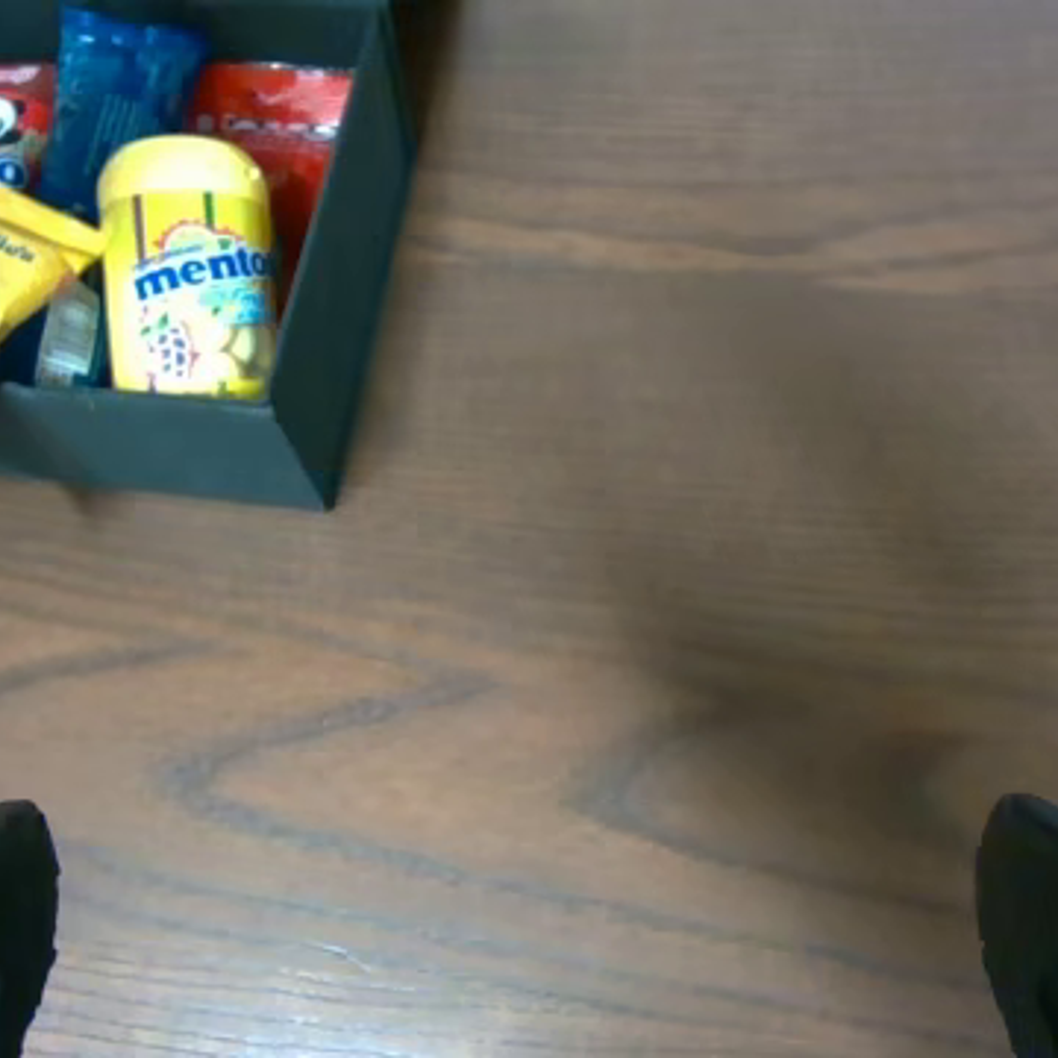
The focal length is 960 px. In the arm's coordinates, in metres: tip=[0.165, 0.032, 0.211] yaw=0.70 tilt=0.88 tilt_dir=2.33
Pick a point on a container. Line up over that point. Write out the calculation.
Container: at (89, 439)
Spot straight below the gripper: (554, 947)
Gap right in the picture ~ -0.154 m
Gap up in the picture ~ 0.155 m
Picture right, in the arm's axes = (cos(yaw), sin(yaw)) = (cos(0.70), sin(0.70)) = (0.765, 0.644)
Picture up, in the arm's axes = (-sin(yaw), cos(yaw)) = (-0.644, 0.765)
Move = gap right * picture right + gap up * picture up = -0.154 * (0.765, 0.644) + 0.155 * (-0.644, 0.765) = (-0.218, 0.019) m
Target = tip + move = (0.165, 0.032) + (-0.218, 0.019) = (-0.053, 0.051) m
Distance to move = sqrt((-0.218)**2 + 0.019**2) = 0.219 m
Already lined up (within 0.02 m)? 0.219 >= 0.02, so no
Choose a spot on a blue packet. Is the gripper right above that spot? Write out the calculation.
Blue packet: at (130, 63)
Spot straight below the gripper: (554, 947)
Gap right in the picture ~ -0.157 m
Gap up in the picture ~ 0.307 m
Picture right, in the arm's axes = (cos(yaw), sin(yaw)) = (cos(0.70), sin(0.70)) = (0.765, 0.644)
Picture up, in the arm's axes = (-sin(yaw), cos(yaw)) = (-0.644, 0.765)
Move = gap right * picture right + gap up * picture up = -0.157 * (0.765, 0.644) + 0.307 * (-0.644, 0.765) = (-0.318, 0.134) m
Target = tip + move = (0.165, 0.032) + (-0.318, 0.134) = (-0.153, 0.166) m
Distance to move = sqrt((-0.318)**2 + 0.134**2) = 0.345 m
Lined up (within 0.02 m)? 0.345 >= 0.02, so no
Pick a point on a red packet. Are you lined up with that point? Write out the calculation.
Red packet: at (265, 104)
Spot straight below the gripper: (554, 947)
Gap right in the picture ~ -0.112 m
Gap up in the picture ~ 0.308 m
Picture right, in the arm's axes = (cos(yaw), sin(yaw)) = (cos(0.70), sin(0.70)) = (0.765, 0.644)
Picture up, in the arm's axes = (-sin(yaw), cos(yaw)) = (-0.644, 0.765)
Move = gap right * picture right + gap up * picture up = -0.112 * (0.765, 0.644) + 0.308 * (-0.644, 0.765) = (-0.284, 0.163) m
Target = tip + move = (0.165, 0.032) + (-0.284, 0.163) = (-0.119, 0.195) m
Distance to move = sqrt((-0.284)**2 + 0.163**2) = 0.327 m
Lined up (within 0.02 m)? 0.327 >= 0.02, so no
